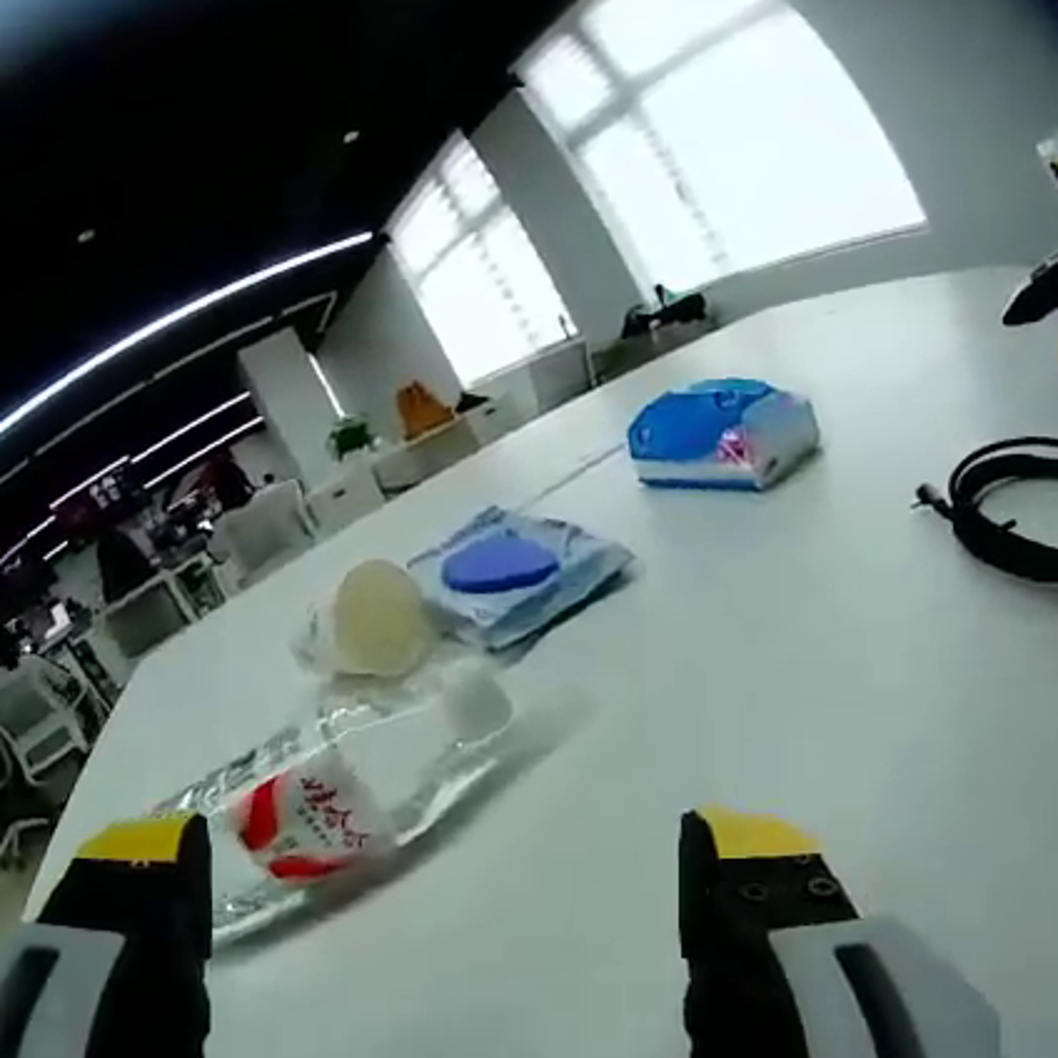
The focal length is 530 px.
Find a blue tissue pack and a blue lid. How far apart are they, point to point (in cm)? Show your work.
Blue tissue pack: at (729, 432), depth: about 33.1 cm
Blue lid: at (502, 562), depth: about 38.9 cm
Gap in the image plane: about 18.6 cm
Depth gap = 38.9 - 33.1 = 5.8 cm
Straight-line distance = sqrt(gap in the image plane^2 + depth gap^2) = sqrt(18.6^2 + 5.8^2) = 19.5 cm
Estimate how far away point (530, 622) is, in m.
0.296
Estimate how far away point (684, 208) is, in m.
2.041
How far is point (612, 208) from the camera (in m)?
2.383
